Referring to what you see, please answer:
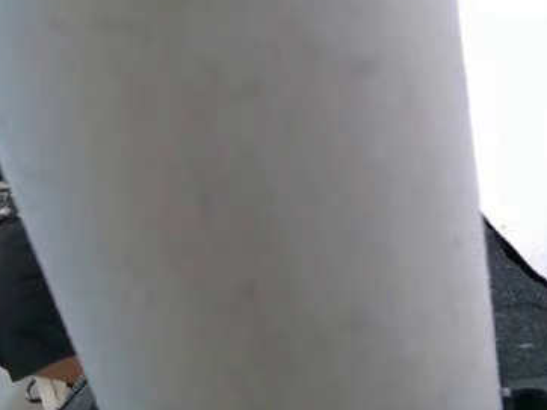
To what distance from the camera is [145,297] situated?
54mm

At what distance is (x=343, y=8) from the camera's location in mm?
45

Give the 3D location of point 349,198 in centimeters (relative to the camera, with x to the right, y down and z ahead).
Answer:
(0.6, -0.1, 5.0)

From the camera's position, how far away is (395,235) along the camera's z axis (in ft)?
0.17

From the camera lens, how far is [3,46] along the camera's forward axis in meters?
0.05

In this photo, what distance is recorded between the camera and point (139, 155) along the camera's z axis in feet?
0.15

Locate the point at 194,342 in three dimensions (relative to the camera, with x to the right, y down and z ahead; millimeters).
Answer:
(-7, 12, 54)

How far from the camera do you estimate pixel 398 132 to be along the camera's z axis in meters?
0.05

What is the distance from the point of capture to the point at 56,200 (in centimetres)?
5.2

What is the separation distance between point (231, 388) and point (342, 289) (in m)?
0.01

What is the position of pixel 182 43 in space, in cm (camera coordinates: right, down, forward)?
(-0.6, -1.1, 4.3)

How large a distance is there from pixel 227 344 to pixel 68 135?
22 mm

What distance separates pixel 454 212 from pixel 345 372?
0.02m

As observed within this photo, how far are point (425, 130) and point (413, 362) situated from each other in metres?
0.02

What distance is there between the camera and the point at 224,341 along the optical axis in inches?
2.10

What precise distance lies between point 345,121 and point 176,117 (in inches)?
0.52

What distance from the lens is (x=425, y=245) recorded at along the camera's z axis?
0.179 feet

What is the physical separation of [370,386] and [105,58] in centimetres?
3.6
